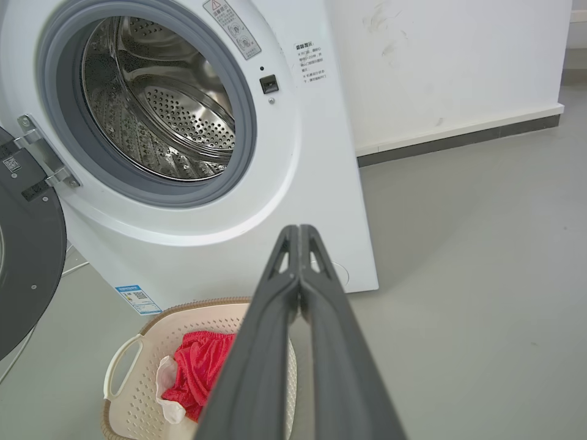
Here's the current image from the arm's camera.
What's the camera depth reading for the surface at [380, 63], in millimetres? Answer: 918
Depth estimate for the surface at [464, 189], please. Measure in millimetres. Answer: 881
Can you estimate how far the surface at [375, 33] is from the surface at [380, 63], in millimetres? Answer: 85
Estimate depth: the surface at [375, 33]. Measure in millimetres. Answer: 872
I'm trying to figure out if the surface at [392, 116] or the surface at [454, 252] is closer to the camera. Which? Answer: surface at [454, 252]
